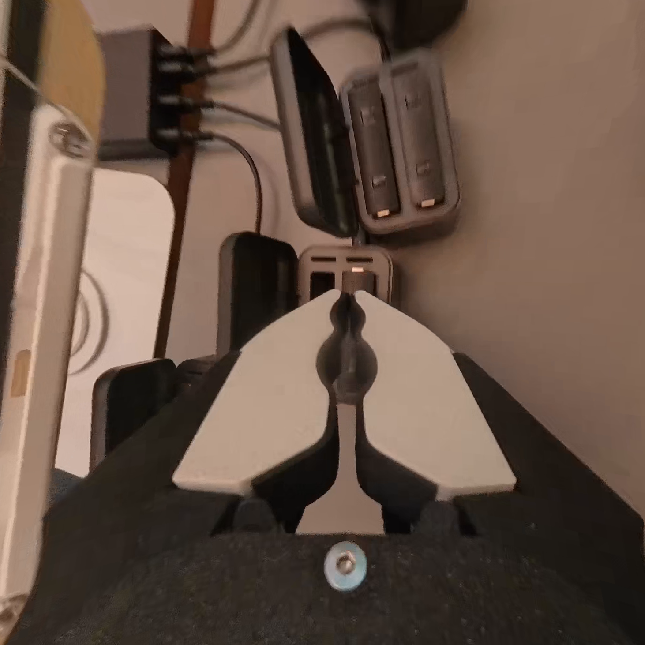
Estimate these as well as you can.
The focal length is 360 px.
(1) Please report the distance between the lens and the spot at (270, 462).
Solution: It's 7 centimetres away.
(2) Depth estimate for the dark battery @ (354, 278), please.
Solution: About 16 centimetres from the camera.
(3) I need to know if the spot at (80, 357) is closer than 20 centimetres to the camera. (yes/no)
Solution: No
(4) Which is the more faraway one, the spot at (459, 447) or the spot at (334, 2)?
Solution: The spot at (334, 2), I'd say.
(5) Check if the spot at (425, 353) is closer to camera than the spot at (329, 185). (yes/no)
Solution: Yes
(6) Estimate how far from the lens the spot at (14, 600) is.
Solution: Somewhere near 16 centimetres.
